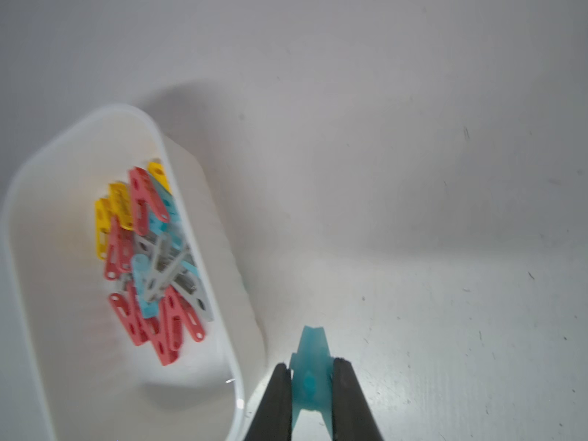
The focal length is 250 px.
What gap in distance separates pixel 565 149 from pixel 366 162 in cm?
12.8

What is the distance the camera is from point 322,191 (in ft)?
0.66

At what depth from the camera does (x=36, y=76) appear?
0.853 ft

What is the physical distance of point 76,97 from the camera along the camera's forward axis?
0.818ft

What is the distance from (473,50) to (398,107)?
0.06 metres

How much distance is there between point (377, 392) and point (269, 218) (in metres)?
0.15

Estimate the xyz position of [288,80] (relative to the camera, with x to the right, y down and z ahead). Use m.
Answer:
(-0.005, -0.110, 0.212)

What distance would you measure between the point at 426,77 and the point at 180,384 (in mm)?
308

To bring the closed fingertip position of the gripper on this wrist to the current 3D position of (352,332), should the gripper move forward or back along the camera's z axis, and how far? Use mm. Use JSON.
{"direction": "forward", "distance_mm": 96}

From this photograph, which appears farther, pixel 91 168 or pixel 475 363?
pixel 91 168

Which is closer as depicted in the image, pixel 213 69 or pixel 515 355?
pixel 515 355

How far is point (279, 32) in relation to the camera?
21.6cm

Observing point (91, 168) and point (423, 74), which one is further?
point (91, 168)

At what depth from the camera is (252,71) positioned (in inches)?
8.57

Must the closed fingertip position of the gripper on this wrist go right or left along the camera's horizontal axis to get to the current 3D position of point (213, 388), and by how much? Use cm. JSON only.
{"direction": "left", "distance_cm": 6.9}

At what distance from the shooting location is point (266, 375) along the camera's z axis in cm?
19.6

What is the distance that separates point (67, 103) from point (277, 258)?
27.0 centimetres

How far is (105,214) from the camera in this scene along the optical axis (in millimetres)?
223

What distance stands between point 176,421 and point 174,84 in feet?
0.92

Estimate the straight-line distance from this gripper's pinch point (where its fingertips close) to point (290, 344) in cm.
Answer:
11.1

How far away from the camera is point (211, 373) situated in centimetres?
20.5

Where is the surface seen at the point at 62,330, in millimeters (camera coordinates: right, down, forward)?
(-185, 82, 188)

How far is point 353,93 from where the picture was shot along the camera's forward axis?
202 mm

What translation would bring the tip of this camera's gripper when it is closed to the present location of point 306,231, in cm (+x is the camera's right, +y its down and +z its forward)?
(0.9, -4.4, 10.7)

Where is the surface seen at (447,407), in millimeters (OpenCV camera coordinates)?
(108, 123, 177)
